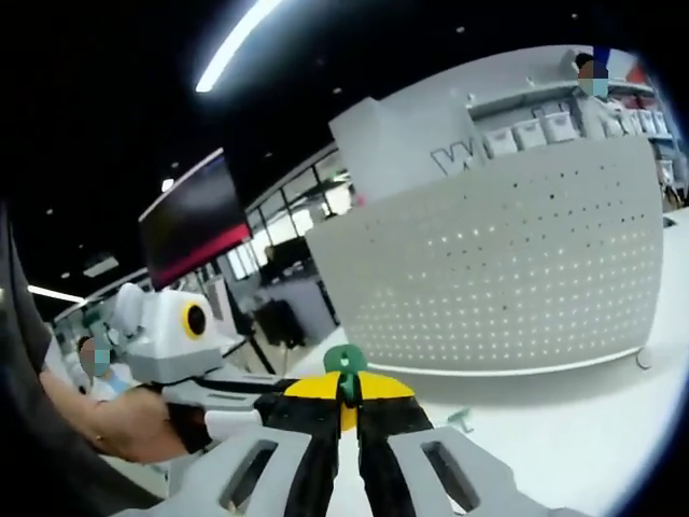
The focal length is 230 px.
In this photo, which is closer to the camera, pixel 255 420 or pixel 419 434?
pixel 419 434

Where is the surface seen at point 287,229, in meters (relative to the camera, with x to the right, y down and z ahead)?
(-1.317, -0.794, 4.810)

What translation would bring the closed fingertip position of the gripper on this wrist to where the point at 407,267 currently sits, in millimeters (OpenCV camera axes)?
(90, -53, 254)

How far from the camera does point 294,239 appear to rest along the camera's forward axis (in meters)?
3.112

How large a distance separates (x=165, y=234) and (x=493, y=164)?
1.026 meters

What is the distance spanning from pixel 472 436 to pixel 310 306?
2.375 metres

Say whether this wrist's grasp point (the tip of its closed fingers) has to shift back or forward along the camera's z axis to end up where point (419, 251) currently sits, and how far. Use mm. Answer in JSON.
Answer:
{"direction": "forward", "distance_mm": 230}

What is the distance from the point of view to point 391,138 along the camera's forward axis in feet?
8.005

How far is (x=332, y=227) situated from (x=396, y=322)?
22.9 cm

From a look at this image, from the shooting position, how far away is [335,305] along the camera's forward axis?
1.743 feet

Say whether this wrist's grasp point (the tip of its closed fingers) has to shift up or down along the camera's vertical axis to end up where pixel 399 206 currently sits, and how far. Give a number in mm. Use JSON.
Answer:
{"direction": "up", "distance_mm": 151}

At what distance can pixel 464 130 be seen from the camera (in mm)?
2043

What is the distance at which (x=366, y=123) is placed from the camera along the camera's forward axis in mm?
2493

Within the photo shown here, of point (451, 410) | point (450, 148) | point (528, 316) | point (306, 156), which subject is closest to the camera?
point (528, 316)

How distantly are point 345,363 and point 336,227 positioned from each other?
350mm

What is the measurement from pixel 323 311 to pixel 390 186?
1.678 m

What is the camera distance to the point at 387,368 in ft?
1.674

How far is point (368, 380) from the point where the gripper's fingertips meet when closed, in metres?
0.032

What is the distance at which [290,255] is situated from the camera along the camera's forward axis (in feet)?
9.946

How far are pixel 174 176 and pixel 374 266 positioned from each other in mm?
3142

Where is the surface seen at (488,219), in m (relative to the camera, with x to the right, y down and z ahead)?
(0.196, -0.066, 0.272)

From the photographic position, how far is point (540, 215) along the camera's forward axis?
221mm

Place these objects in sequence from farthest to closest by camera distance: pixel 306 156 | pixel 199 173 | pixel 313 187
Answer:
pixel 313 187 → pixel 306 156 → pixel 199 173

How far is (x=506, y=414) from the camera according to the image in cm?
24.4

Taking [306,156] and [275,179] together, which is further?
[275,179]

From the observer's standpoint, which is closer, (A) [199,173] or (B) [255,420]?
(B) [255,420]

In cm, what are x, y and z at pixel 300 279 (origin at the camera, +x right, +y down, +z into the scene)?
(-53.3, 14.7, 252.2)
